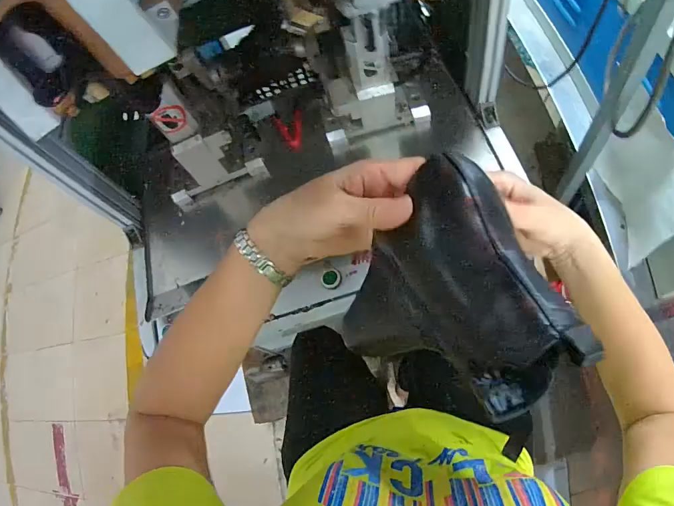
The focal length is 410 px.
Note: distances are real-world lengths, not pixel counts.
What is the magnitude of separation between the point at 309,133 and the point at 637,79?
1.853ft

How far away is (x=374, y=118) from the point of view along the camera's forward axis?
0.64m

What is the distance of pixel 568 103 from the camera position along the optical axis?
2.631ft

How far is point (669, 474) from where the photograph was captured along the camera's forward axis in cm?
21.9

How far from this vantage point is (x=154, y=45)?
0.34 m

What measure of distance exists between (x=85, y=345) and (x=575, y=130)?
83.62 inches

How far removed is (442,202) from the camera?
0.784 feet

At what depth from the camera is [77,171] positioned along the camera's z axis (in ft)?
1.92

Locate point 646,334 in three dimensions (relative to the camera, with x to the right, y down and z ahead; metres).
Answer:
(0.282, 0.066, 0.292)

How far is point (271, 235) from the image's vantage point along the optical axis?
301 millimetres

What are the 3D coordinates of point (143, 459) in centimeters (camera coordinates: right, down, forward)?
(-16.8, 16.8, 28.8)

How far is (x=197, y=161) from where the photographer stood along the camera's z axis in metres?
0.64

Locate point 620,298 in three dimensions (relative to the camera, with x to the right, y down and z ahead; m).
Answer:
(0.255, 0.034, 0.305)

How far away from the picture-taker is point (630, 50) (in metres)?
0.51
